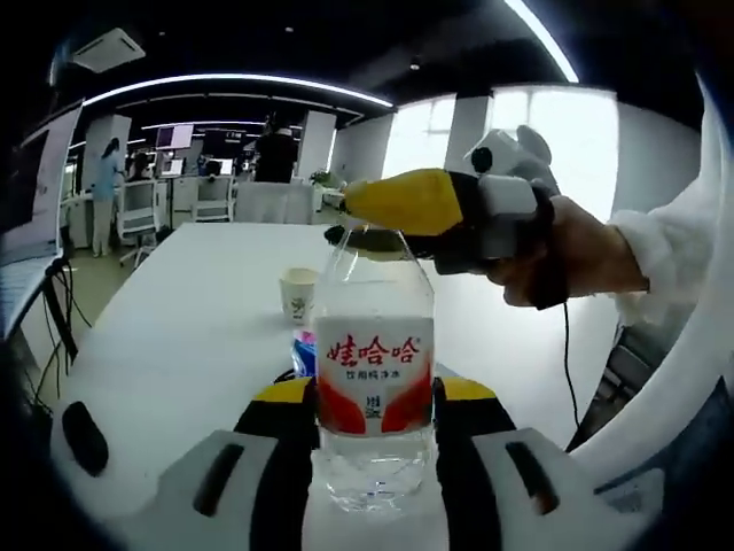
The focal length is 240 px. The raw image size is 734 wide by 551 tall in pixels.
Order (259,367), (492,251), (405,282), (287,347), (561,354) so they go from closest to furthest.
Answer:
1. (405,282)
2. (492,251)
3. (259,367)
4. (287,347)
5. (561,354)

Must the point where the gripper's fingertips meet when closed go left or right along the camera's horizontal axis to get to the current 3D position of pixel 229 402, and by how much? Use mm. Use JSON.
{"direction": "left", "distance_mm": 168}

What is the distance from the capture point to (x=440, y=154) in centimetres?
326.3

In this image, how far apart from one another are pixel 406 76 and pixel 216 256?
398.6 centimetres

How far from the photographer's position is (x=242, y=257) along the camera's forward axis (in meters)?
0.61

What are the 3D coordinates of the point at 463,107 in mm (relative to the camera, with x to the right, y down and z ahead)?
(1247, -2334, 2649)

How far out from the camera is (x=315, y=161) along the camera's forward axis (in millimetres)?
5462

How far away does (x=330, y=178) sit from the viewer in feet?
11.93

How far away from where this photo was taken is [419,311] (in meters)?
0.09

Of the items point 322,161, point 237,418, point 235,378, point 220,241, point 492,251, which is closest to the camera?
point 492,251

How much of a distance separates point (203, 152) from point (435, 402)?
362.3cm

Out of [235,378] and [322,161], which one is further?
[322,161]

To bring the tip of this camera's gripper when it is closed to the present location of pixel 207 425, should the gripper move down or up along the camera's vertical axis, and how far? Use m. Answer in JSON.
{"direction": "down", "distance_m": 0.114}

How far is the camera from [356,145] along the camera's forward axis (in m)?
5.47

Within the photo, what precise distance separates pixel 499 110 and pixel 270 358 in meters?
3.42

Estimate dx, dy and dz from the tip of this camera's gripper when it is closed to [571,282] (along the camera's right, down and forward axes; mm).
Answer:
(160, -43, 22)

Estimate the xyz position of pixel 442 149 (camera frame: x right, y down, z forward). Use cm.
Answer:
(101.4, -187.3, 323.2)

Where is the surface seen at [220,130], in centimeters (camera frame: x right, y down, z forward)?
(-207.4, -192.1, 233.1)

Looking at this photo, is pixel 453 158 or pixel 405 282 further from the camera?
pixel 453 158

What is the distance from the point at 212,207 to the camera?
2103 millimetres

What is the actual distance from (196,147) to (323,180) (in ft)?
7.15

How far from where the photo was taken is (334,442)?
85mm

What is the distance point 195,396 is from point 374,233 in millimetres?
288

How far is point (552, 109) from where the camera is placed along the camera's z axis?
1662mm

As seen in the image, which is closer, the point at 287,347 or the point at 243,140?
the point at 287,347

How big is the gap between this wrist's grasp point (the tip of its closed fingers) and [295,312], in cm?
28.8

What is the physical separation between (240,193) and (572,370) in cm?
146.6
